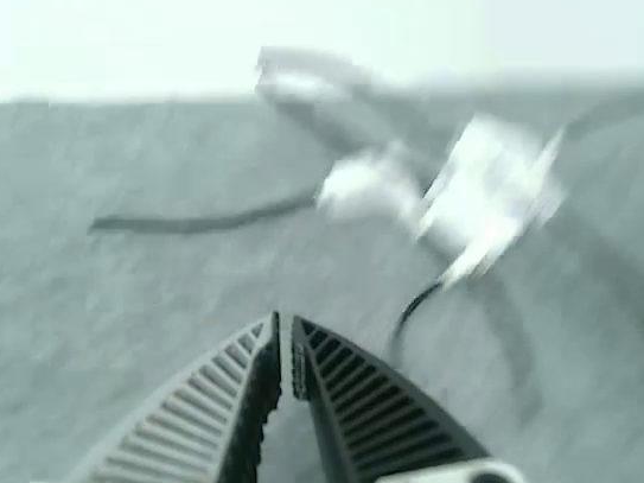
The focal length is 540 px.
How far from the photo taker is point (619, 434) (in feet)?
0.75

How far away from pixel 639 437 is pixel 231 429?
0.708 feet

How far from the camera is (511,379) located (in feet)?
0.76

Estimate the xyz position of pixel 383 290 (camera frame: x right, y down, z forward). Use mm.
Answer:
(27, 22, 240)

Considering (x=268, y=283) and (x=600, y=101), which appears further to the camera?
(x=600, y=101)

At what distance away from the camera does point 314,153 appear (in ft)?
0.91

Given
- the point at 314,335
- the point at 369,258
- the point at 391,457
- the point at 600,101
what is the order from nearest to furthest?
the point at 391,457 < the point at 314,335 < the point at 369,258 < the point at 600,101

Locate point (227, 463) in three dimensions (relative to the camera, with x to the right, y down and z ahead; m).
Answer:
(-0.014, 0.033, 0.082)

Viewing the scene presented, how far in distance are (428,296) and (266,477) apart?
4.18 inches

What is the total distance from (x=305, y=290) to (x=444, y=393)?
7.0cm

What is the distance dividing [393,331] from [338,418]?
0.14 m

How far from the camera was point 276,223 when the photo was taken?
245 millimetres

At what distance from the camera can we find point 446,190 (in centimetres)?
28.8

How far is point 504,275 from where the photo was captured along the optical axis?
264mm

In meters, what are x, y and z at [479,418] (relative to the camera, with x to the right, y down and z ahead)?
(0.062, 0.070, 0.215)

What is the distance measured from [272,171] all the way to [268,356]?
0.520 feet

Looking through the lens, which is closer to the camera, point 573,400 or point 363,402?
point 363,402

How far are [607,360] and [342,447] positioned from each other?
0.21m

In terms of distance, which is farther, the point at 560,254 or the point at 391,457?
the point at 560,254

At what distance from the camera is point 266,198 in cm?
25.2

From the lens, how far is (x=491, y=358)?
0.767 feet

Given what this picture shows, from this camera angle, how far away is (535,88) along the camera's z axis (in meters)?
0.37

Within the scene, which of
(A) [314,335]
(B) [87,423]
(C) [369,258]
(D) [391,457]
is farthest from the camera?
(C) [369,258]
